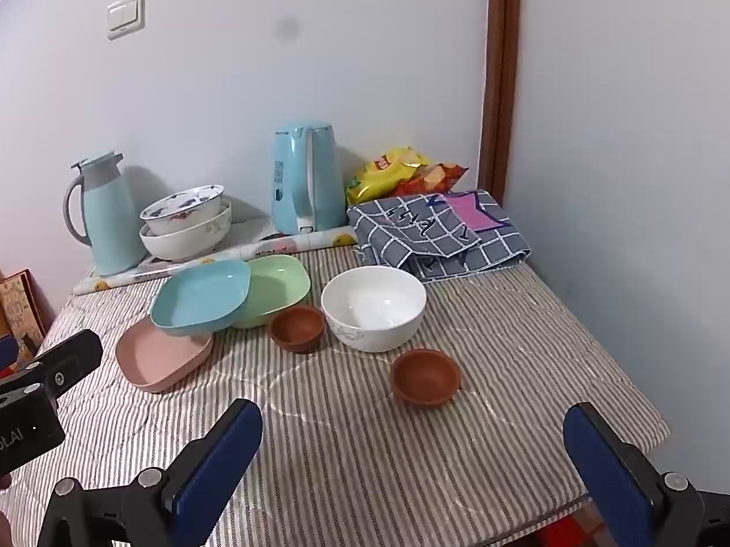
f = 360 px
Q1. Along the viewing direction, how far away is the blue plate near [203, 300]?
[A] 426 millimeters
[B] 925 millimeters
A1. A

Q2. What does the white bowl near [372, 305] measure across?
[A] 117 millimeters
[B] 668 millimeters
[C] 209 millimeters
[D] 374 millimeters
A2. A

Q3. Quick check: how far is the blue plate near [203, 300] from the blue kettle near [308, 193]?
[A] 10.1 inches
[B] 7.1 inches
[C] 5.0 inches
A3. A

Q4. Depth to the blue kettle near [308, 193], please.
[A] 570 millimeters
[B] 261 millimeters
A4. A

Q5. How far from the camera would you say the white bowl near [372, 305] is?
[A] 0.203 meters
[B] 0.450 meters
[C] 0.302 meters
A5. B

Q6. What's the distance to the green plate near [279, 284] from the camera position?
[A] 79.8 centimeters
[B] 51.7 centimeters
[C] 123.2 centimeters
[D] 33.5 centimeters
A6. B

